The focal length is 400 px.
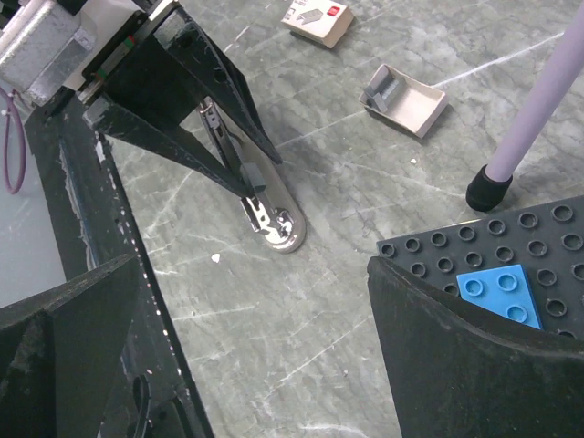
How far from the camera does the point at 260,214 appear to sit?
1.011ft

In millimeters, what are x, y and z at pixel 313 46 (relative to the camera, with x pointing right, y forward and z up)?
(17, 335, 145)

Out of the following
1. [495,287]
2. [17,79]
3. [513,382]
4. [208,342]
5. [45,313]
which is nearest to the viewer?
[513,382]

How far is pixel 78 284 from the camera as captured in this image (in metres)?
0.107

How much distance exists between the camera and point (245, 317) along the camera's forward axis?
324mm

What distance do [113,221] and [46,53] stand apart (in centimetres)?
29.1

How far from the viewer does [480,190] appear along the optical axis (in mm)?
235

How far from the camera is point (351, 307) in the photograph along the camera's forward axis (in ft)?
0.928

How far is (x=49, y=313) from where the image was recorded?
87 mm

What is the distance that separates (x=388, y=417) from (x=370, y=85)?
22.5 cm

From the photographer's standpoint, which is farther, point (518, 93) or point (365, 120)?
point (365, 120)

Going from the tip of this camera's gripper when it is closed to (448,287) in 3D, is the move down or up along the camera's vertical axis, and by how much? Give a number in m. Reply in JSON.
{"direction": "down", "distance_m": 0.024}

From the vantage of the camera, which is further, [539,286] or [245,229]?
[245,229]

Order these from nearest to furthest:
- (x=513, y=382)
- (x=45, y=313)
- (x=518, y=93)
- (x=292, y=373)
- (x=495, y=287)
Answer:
(x=513, y=382) < (x=45, y=313) < (x=495, y=287) < (x=518, y=93) < (x=292, y=373)

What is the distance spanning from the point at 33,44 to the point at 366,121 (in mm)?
218

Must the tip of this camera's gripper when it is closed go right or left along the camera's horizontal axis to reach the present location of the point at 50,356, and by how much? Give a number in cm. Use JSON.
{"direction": "left", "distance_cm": 4.0}

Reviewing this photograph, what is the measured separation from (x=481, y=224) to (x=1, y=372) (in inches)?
9.56

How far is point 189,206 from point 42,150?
0.977 feet

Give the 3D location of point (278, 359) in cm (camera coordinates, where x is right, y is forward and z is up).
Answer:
(-1.1, 30.3, -10.7)

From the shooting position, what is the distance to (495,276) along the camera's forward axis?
216 mm

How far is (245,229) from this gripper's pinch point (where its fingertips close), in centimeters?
19.2

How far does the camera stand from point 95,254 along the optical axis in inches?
16.90

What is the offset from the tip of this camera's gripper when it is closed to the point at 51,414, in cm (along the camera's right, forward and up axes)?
(-4.0, -6.1, -2.7)

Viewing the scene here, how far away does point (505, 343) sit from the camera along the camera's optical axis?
0.236ft

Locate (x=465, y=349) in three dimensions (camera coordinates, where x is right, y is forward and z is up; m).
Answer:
(0.033, 0.078, -0.025)

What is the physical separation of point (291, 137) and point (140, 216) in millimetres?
187

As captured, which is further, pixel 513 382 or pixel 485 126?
pixel 485 126
